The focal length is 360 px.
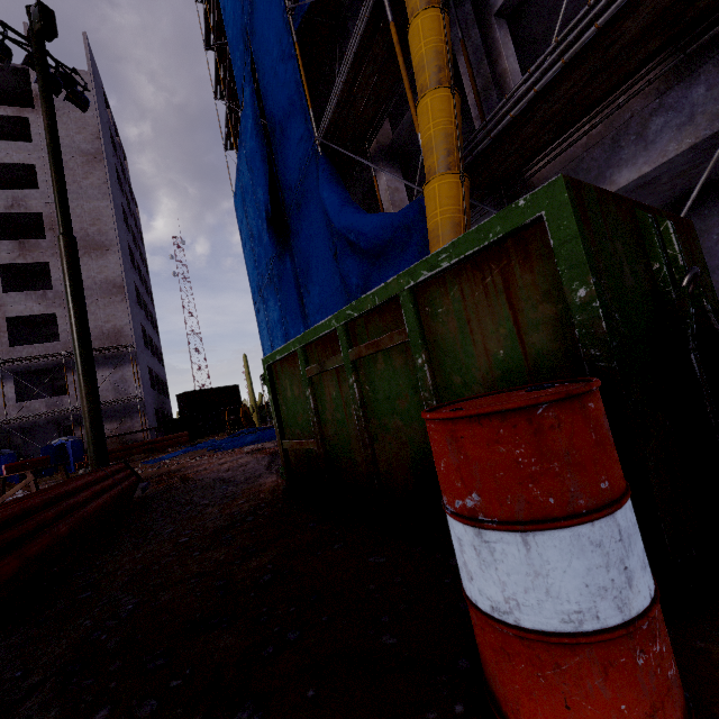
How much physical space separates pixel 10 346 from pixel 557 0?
1366 inches

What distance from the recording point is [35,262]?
26797 millimetres

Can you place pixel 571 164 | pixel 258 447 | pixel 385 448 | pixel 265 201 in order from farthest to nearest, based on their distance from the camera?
1. pixel 265 201
2. pixel 258 447
3. pixel 571 164
4. pixel 385 448

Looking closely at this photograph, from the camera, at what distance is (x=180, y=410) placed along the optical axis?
38.3 meters

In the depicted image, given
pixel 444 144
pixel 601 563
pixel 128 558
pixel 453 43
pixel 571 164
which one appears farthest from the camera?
pixel 453 43

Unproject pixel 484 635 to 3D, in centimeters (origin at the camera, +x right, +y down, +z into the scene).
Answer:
(37, 81, 106)

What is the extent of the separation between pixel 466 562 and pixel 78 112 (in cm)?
4249

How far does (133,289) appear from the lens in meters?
32.0

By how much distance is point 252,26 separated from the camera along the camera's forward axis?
13617 mm

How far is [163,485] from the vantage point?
24.7ft

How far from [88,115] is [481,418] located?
42.2m

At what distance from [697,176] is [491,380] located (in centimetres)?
780

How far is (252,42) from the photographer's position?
14.0 meters

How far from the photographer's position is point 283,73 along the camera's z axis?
36.8ft

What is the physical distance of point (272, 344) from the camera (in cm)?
2039

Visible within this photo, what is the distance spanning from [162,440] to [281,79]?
77.9 feet

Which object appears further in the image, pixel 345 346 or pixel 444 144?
pixel 444 144

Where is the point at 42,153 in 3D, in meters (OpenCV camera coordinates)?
(-24.87, -16.15, 28.17)

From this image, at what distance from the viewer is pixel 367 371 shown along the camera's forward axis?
274 centimetres

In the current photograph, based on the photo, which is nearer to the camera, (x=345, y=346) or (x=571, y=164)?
(x=345, y=346)

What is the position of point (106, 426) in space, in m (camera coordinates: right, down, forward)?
(-18.81, 4.96, 26.69)

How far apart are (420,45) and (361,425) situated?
4166 millimetres

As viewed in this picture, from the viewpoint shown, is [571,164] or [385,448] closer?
[385,448]
